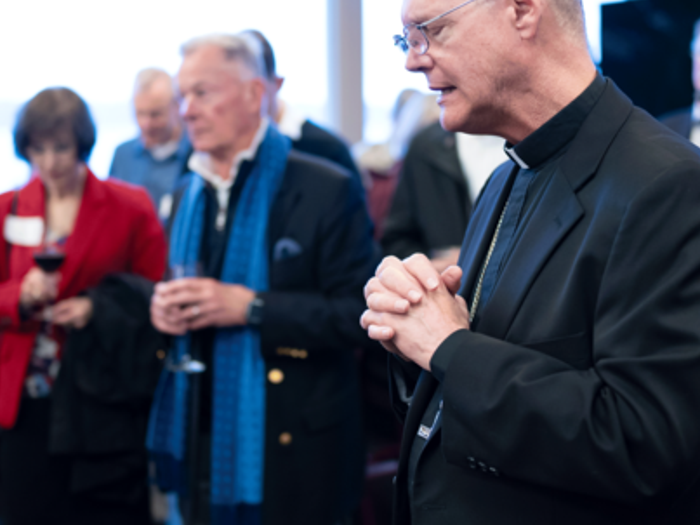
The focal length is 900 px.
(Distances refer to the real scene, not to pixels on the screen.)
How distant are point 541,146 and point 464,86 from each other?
139 mm

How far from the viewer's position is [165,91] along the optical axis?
4.68 m

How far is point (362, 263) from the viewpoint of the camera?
7.88 feet

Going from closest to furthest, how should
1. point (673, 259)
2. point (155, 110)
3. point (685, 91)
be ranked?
point (673, 259), point (155, 110), point (685, 91)

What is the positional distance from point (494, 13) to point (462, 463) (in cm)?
59

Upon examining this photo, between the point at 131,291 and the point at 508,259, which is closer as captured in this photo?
the point at 508,259

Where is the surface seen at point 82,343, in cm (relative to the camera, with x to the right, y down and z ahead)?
(-75, 23, 251)

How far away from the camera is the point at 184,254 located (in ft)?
7.92

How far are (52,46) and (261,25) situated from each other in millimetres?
1666

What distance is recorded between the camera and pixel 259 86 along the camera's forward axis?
2.43 m

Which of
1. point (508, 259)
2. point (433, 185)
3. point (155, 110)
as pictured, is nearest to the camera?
point (508, 259)

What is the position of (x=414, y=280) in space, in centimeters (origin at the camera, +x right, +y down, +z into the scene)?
(9, 2, 122)

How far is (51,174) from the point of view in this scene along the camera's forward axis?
264 cm

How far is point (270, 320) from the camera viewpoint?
2244mm

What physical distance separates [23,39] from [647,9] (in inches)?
167

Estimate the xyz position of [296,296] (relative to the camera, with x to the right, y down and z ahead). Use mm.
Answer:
(-138, 86, 2292)

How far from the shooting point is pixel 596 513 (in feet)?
3.78

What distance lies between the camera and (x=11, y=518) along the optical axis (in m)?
2.56

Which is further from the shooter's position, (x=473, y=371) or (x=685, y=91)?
(x=685, y=91)

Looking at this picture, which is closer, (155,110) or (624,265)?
(624,265)

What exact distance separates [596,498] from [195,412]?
1.38 meters

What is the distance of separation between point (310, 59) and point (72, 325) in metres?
5.14

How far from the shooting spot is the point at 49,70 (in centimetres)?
613
